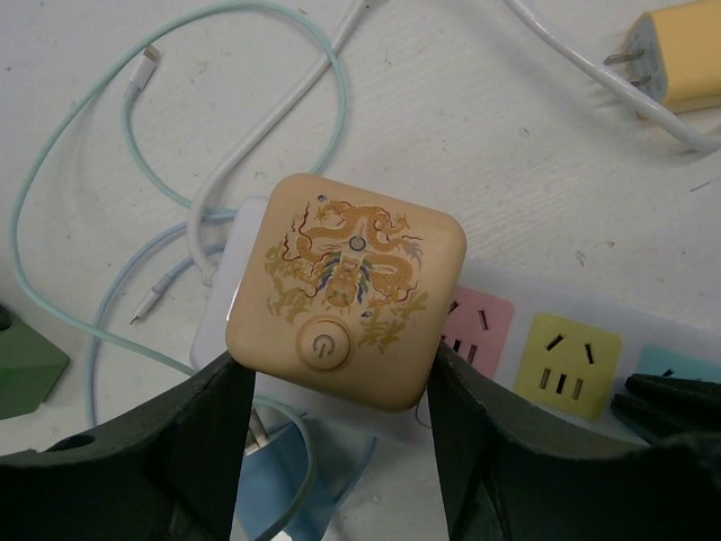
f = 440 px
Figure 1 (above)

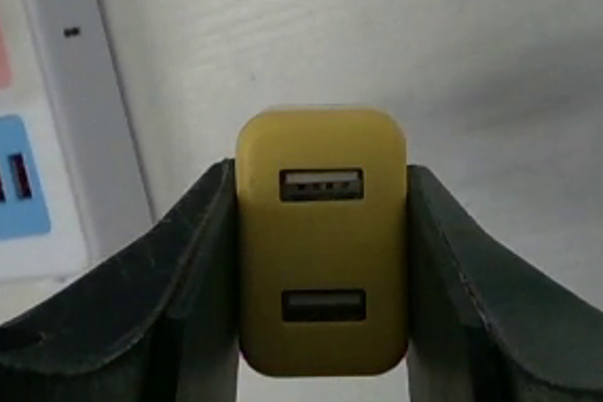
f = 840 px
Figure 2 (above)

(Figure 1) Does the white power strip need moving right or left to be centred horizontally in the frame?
Left.
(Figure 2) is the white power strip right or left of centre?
Left.
